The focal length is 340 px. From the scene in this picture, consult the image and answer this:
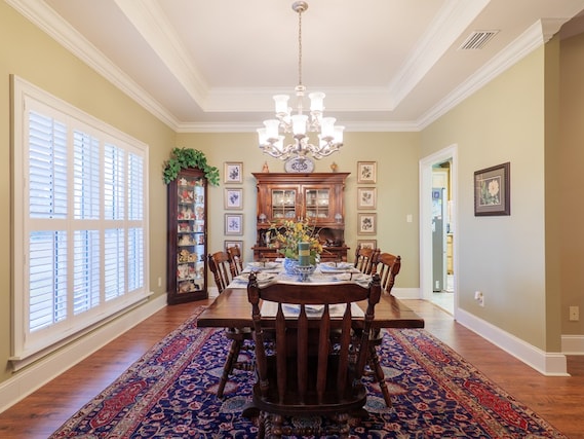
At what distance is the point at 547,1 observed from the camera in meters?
2.40

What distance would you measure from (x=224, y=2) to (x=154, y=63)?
932mm

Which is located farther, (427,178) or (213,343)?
(427,178)

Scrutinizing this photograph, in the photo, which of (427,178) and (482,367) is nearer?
(482,367)

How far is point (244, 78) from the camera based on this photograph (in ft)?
14.1

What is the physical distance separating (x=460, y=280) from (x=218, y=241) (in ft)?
11.2

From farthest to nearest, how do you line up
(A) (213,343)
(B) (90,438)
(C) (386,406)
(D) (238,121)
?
(D) (238,121), (A) (213,343), (C) (386,406), (B) (90,438)

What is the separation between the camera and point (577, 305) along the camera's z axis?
3.10 metres

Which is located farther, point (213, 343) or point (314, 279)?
point (213, 343)

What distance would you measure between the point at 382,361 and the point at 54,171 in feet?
9.92

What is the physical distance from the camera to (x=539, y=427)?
1.97 metres

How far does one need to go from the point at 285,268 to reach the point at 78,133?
209 centimetres

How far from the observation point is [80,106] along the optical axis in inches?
113

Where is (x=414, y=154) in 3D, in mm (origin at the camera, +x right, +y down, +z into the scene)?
(1895, -1006, 5309)

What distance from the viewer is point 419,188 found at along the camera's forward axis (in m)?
5.26

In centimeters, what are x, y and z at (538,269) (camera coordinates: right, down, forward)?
(199, 41, 279)

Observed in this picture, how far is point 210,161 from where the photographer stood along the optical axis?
5292 millimetres

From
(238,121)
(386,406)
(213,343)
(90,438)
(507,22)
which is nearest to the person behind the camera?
(90,438)

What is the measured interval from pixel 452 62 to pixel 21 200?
3.80m

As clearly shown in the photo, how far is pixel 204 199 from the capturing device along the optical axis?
515 centimetres

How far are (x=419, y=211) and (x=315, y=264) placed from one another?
10.6 feet

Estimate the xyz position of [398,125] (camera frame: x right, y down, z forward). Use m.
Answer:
(1.65, -1.45, 5.28)

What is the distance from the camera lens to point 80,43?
2.78 meters
